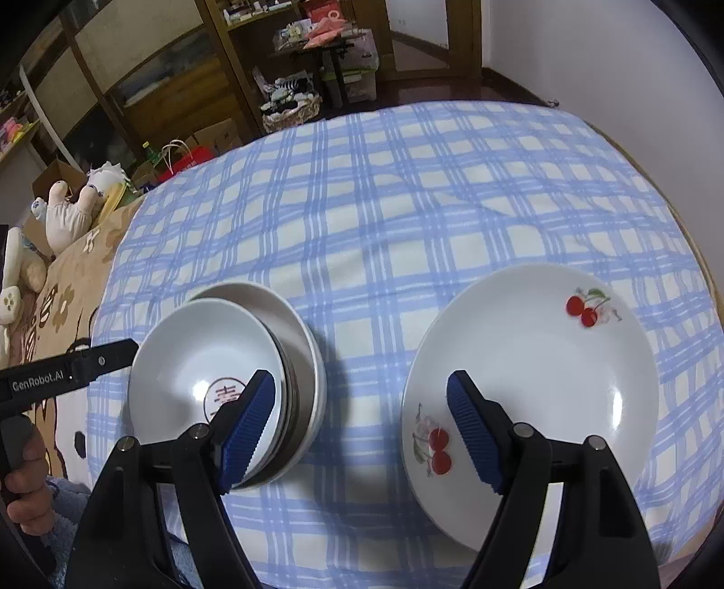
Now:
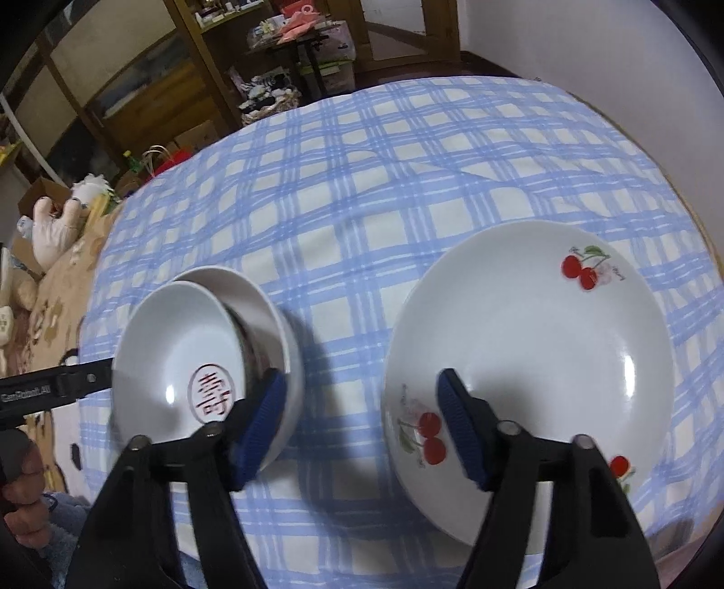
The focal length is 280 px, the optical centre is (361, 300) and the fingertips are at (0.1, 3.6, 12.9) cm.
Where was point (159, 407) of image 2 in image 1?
[175, 408]
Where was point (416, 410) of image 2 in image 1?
[428, 426]
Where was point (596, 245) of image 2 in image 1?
[598, 288]
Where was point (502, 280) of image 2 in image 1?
[512, 315]
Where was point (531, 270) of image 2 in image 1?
[538, 307]
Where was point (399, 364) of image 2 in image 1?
[417, 385]
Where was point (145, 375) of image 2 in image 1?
[170, 378]
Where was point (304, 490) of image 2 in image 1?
[318, 493]
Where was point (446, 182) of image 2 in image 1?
[467, 216]
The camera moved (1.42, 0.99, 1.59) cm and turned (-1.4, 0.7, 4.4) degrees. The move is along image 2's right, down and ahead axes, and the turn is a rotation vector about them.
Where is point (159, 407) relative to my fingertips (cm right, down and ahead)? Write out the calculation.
In image 1: (175, 408)
Lens distortion: too large to triangulate
Depth ≈ 14.2 cm
Right of the camera ≈ -13.7 cm
Down from the camera ≈ 7.2 cm
Offset = (right, down, depth) - fingertips = (-13.7, 7.2, 14.2) - (0.1, 3.6, 12.9) = (-13.8, 3.6, 1.3) cm
Between the fingers? no
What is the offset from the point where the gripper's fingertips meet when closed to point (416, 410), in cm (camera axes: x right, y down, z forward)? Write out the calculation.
In image 1: (428, 426)
Lens distortion: too large to triangulate
Depth ≈ 13.2 cm
Right of the camera ≈ 2.8 cm
Down from the camera ≈ 5.6 cm
Offset = (right, down, depth) - fingertips = (2.8, 5.6, 13.2) - (0.1, 3.6, 12.9) = (2.7, 2.0, 0.3) cm
Between the fingers? no
